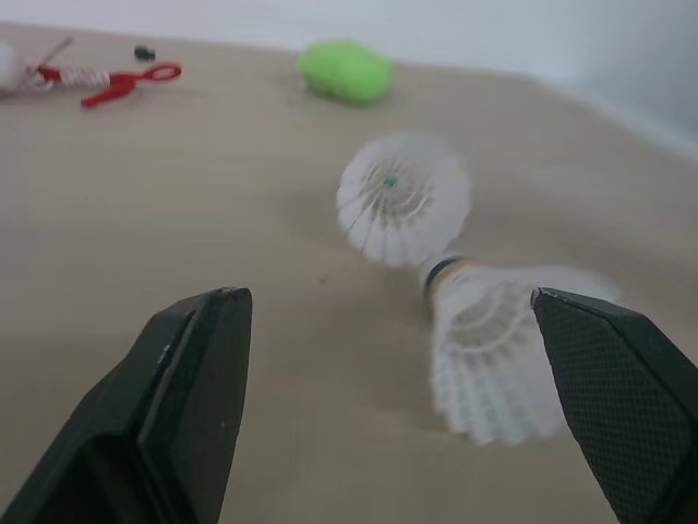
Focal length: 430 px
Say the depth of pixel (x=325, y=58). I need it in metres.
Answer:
Around 0.428 m.
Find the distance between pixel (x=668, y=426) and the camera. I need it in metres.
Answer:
Around 0.061 m.
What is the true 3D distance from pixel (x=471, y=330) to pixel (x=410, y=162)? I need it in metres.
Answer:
Around 0.101 m.
